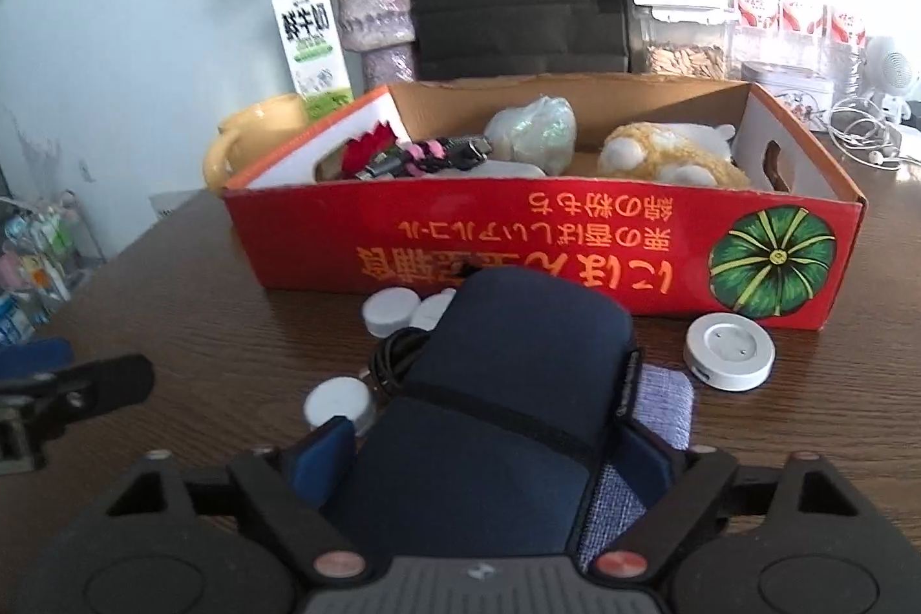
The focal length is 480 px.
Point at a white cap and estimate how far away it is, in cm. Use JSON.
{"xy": [731, 352], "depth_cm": 18.5}
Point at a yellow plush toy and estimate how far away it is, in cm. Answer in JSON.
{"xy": [674, 154], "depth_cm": 24.7}
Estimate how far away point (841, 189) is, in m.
0.169
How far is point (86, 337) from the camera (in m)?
0.282
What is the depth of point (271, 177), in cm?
28.0
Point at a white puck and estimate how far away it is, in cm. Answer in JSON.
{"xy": [390, 308], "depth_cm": 23.7}
